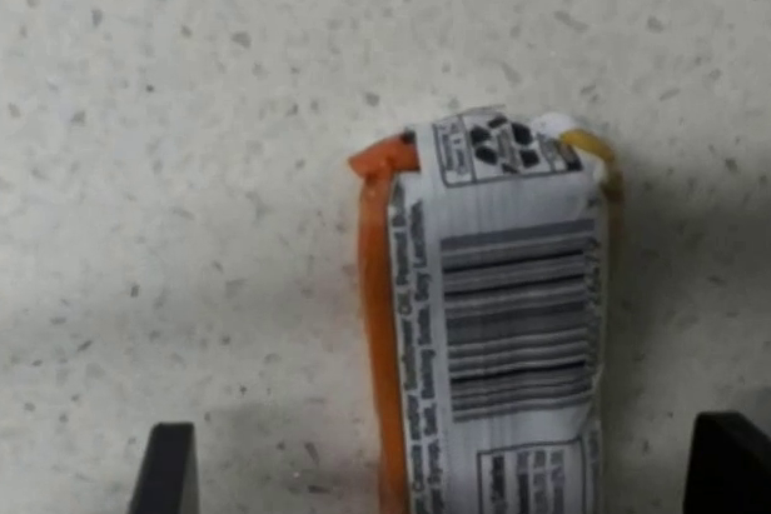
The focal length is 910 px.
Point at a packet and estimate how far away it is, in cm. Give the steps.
Pixel: (493, 188)
Endpoints: (375, 390), (600, 373)
Span in pixels = √((600 - 375)² + (390 - 373)²) = 226 px
Physical span ≈ 3.8 cm
Depth = focal length × physical span / span in pixels = 910 × 3.8 / 226 = 15.3 cm
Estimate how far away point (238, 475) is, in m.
0.185
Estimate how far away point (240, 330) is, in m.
0.174
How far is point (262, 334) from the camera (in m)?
0.175
